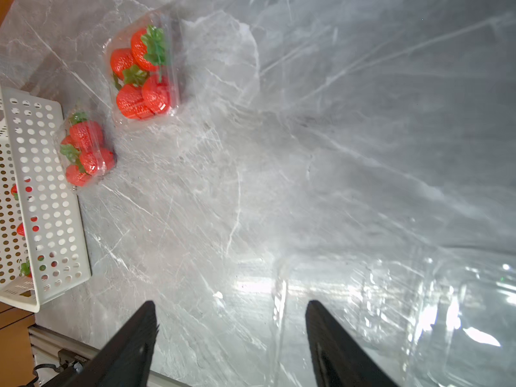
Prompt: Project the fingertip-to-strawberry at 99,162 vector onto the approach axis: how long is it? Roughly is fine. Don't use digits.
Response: twenty-two centimetres

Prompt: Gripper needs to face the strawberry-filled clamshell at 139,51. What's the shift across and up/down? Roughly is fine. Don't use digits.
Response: left ten centimetres, then up eleven centimetres

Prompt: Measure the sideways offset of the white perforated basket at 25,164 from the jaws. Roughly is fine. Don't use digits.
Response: left thirty-four centimetres

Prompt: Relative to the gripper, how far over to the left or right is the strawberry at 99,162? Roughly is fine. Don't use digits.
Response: left eighteen centimetres

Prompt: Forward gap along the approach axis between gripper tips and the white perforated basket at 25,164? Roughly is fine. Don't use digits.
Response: twenty-seven centimetres

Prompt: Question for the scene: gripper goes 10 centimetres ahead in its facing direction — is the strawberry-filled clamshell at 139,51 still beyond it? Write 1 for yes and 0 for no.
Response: 1

